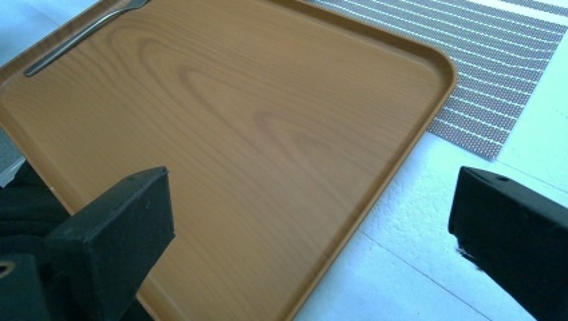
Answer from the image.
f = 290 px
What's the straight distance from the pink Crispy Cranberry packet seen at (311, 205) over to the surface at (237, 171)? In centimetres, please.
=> not in the image
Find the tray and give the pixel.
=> (235, 134)
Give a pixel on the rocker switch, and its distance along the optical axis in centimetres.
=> no rocker switch visible
